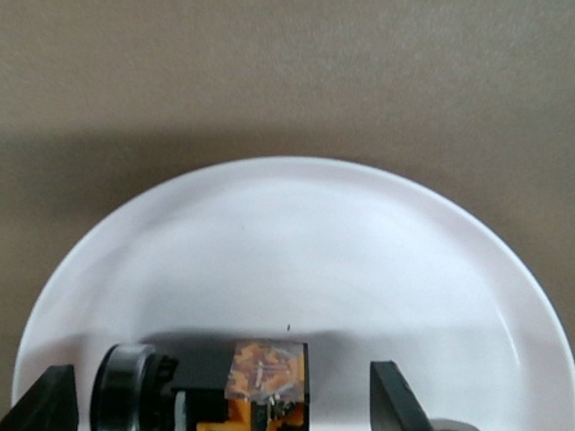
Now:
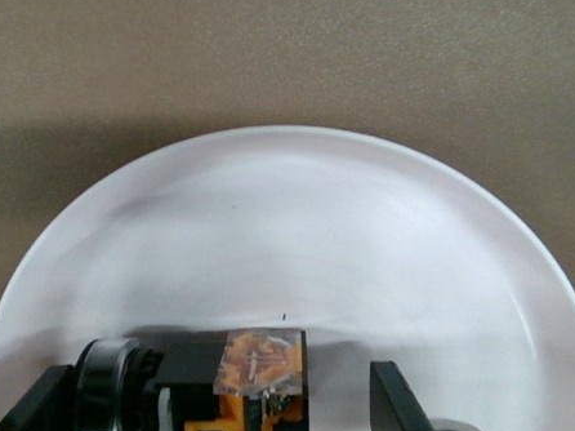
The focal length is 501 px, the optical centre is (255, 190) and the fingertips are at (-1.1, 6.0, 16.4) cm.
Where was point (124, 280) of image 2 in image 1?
[145, 291]
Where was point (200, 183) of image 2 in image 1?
[213, 206]
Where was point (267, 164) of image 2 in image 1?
[274, 189]
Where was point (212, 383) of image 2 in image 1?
[223, 388]
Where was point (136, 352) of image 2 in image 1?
[153, 358]
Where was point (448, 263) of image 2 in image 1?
[437, 278]
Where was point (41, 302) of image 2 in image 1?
[69, 310]
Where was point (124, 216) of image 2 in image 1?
[144, 235]
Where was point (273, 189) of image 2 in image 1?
[279, 211]
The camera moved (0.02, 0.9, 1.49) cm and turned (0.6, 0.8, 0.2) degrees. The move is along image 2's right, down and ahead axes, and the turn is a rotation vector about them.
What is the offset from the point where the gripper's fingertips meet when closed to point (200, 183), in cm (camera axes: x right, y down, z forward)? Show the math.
Match in image 1: (213, 206)
Lens distortion: small
Corrected for the turn = (213, 206) rotated by (-0.6, -0.8, -0.2) degrees = (206, 211)
Shift in y = 211 − 183 = 28 px
Pixels from centre = 211 − 190 = 21 px
Depth = (focal length × move down − pixels from centre × move ahead) / shift = (501 × 0.9 − 21 × 1.49) / 28 = (450.9 − 31.29) / 28 = 419.61 / 28 = 15.0 cm
Right of the camera = (x − centre x) × depth / focal length = (200 − 255) × 15.0 / 501 = -1.6 cm
Down from the camera = (y − centre y) × depth / focal length = (183 − 190) × 15.0 / 501 = -0.2 cm
Offset = (right, down, depth) − fingertips = (-1.6, -0.2, 15.0) − (-1.1, 6.0, 16.4) = (-0.5, -6.2, -1.4) cm
Between the fingers? no
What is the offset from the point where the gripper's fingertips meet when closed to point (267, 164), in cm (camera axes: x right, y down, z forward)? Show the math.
Match in image 1: (274, 189)
Lens distortion: small
Corrected for the turn = (274, 189) rotated by (-0.6, -0.8, -0.2) degrees = (267, 194)
Shift in y = 194 − 164 = 30 px
Pixels from centre = 194 − 190 = 4 px
Depth = (focal length × move down − pixels from centre × move ahead) / shift = (501 × 0.9 − 4 × 1.49) / 30 = (450.9 − 5.96) / 30 = 444.94 / 30 = 14.8 cm
Right of the camera = (x − centre x) × depth / focal length = (267 − 255) × 14.8 / 501 = 0.4 cm
Down from the camera = (y − centre y) × depth / focal length = (164 − 190) × 14.8 / 501 = -0.8 cm
Offset = (right, down, depth) − fingertips = (0.4, -0.8, 14.8) − (-1.1, 6.0, 16.4) = (1.5, -6.8, -1.6) cm
Between the fingers? no
